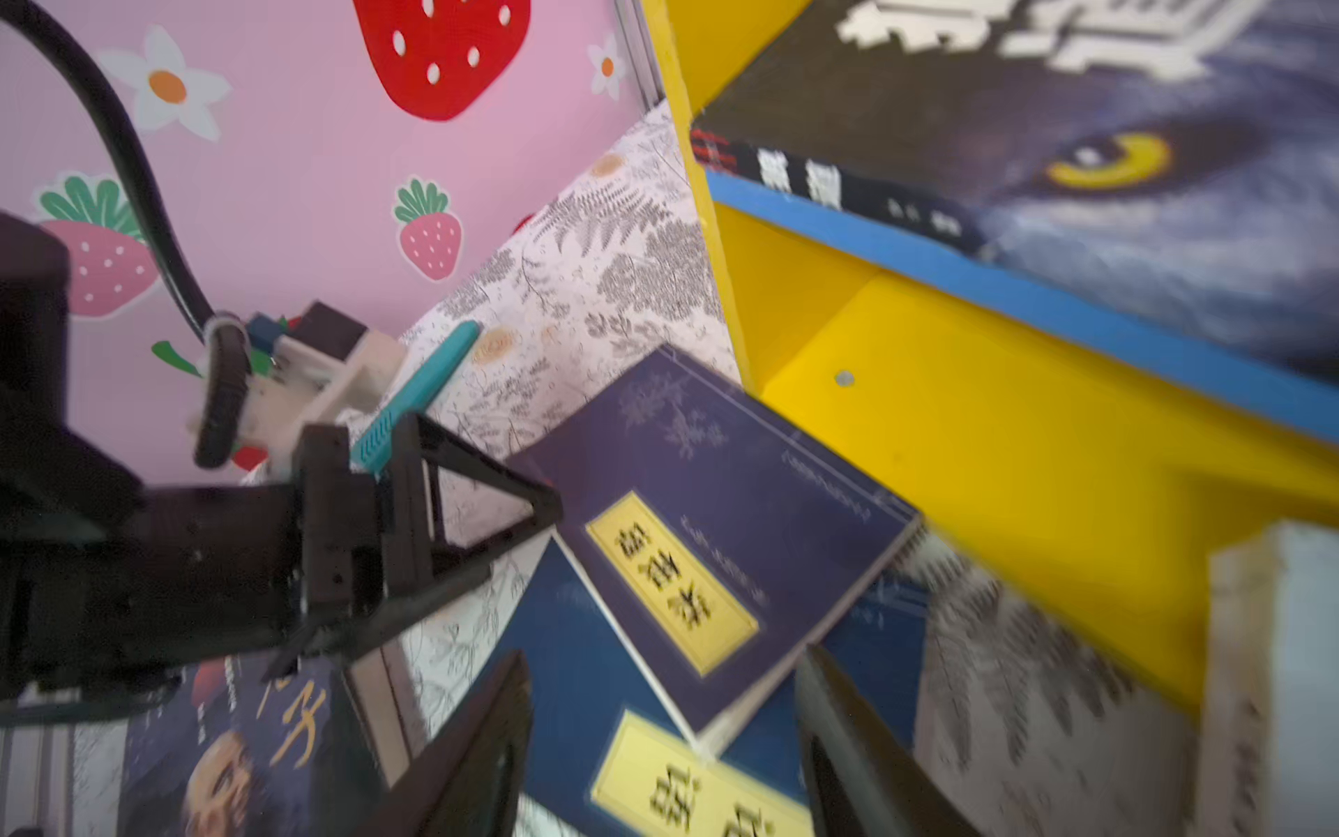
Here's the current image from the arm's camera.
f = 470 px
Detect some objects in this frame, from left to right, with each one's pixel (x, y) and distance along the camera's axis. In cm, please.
dark blue book: [233, 752], 24.3 cm
dark blue book: [584, 680], 21.3 cm
dark blue book: [718, 539], 22.4 cm
yellow shelf: [1102, 489], 19.4 cm

